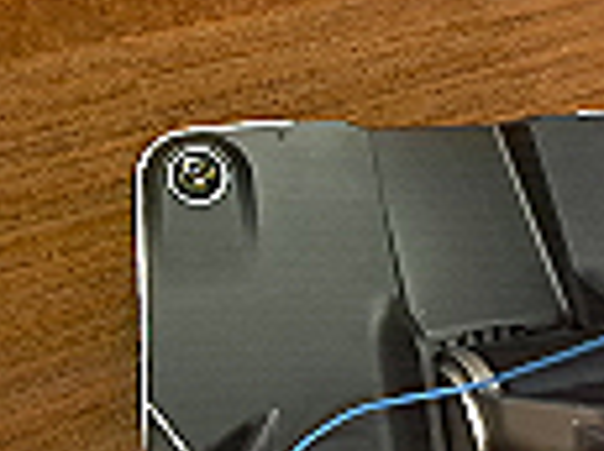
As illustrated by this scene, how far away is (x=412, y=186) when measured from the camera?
50.5 centimetres

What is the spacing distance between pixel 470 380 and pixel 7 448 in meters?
0.604

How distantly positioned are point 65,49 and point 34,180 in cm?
20.9

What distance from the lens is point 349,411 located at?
0.398 m

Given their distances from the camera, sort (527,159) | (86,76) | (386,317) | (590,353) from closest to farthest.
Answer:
(590,353)
(386,317)
(527,159)
(86,76)

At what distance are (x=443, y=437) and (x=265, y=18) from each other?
0.706 m

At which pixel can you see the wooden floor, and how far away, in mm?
[23, 249], 707 mm

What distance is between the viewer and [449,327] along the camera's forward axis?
0.450 metres

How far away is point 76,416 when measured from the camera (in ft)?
2.146

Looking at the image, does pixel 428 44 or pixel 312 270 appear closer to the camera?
pixel 312 270

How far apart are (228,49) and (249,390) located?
590mm

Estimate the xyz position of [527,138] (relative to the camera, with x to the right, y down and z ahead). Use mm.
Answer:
(261, -100, 529)

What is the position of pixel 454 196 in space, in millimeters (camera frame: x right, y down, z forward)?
(167, -32, 507)

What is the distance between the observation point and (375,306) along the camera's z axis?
43.0 cm

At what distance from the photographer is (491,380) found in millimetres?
328

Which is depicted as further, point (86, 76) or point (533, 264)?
point (86, 76)

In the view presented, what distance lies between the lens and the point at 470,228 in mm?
500

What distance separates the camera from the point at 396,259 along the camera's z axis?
1.498 feet
